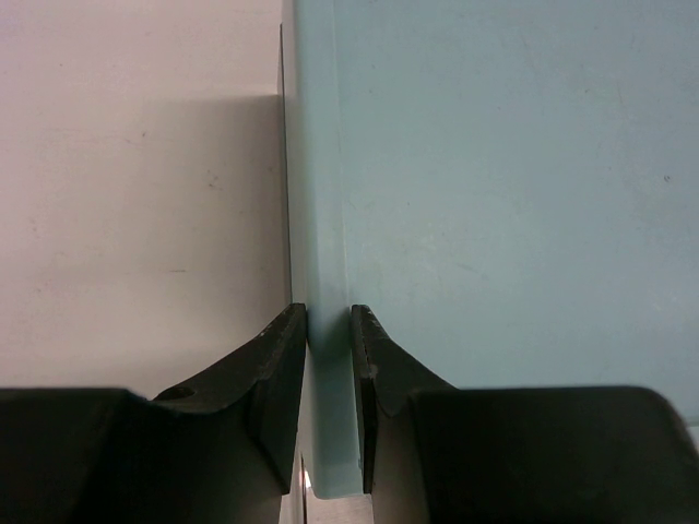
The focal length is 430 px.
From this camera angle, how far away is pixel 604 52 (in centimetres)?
21.6

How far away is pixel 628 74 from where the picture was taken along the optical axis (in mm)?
216

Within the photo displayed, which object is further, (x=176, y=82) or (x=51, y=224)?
(x=176, y=82)

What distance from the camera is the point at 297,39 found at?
0.470 feet

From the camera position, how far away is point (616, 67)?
8.50 inches

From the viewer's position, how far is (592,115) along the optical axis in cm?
21.0

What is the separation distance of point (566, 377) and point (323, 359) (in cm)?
11.9

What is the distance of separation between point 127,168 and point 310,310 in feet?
0.761

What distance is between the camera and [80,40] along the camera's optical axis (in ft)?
0.987

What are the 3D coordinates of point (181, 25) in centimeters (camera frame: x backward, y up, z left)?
(-31.5, 18.1, 12.7)

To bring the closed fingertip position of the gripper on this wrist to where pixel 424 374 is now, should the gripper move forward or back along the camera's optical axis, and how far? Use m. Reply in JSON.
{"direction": "back", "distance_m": 0.064}

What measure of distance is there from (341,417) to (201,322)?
0.191 metres

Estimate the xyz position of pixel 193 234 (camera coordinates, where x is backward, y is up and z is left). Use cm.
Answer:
(-30.1, 2.4, 11.2)

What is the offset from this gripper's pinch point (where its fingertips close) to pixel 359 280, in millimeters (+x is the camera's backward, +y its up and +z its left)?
(-33, 11, -9)

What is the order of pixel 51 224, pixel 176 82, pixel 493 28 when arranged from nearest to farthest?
pixel 493 28 < pixel 51 224 < pixel 176 82

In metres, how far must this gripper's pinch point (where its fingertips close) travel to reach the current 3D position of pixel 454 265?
0.067

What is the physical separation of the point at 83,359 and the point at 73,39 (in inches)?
8.84

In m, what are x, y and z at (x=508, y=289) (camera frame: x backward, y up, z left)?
(-0.191, -0.010, -0.070)

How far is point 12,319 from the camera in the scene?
10.82 inches

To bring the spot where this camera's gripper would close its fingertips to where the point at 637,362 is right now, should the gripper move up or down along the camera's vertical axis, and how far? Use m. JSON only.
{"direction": "down", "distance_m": 0.028}

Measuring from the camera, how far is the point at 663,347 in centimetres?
20.1

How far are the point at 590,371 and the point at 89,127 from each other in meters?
0.342

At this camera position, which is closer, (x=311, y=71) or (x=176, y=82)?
(x=311, y=71)

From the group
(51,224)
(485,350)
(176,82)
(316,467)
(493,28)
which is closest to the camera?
(316,467)

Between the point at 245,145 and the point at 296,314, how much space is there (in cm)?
22.1

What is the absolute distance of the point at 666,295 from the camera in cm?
20.4

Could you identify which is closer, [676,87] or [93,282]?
[676,87]
